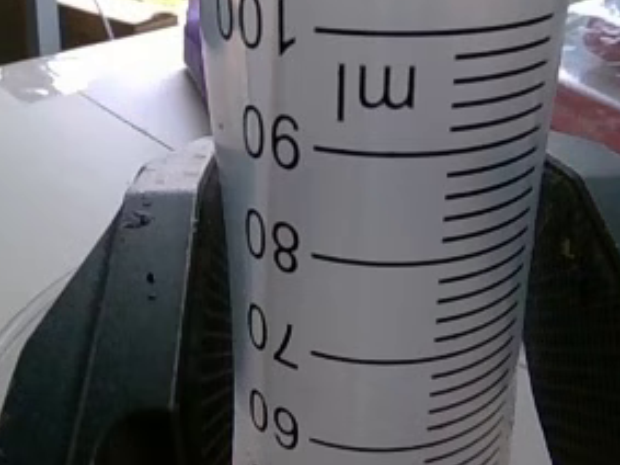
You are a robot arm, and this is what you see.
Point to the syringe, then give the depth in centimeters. (395, 154), 7 centimeters
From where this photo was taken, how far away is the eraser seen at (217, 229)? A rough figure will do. I'd need a view that shows the eraser, and this one doesn't.
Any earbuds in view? No
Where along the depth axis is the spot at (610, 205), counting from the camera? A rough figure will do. 8 centimeters
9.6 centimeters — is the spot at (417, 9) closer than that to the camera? Yes
